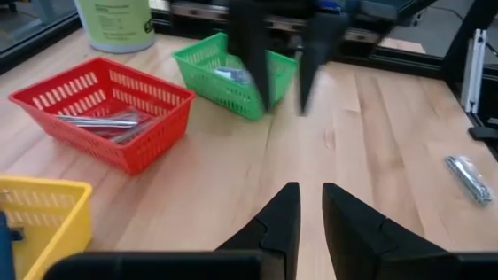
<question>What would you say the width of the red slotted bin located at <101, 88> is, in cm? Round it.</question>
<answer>15cm</answer>
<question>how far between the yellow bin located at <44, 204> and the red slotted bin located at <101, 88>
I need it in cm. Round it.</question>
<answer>19cm</answer>
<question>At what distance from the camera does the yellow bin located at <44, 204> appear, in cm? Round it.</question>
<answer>23cm</answer>
